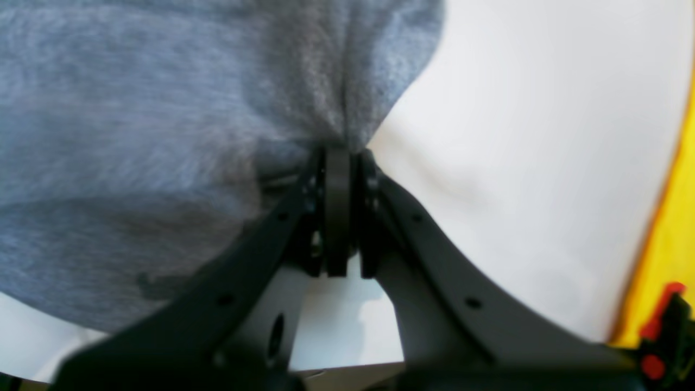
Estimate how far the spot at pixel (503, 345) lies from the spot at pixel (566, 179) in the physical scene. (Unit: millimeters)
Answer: 183 millimeters.
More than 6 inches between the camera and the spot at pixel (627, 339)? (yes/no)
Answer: Yes.
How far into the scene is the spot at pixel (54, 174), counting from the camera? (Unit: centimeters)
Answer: 11.5 centimeters.
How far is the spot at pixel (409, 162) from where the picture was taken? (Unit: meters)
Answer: 0.164 meters.
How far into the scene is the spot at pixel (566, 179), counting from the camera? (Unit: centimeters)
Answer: 18.8 centimeters.
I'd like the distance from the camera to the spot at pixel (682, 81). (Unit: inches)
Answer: 7.0 inches.
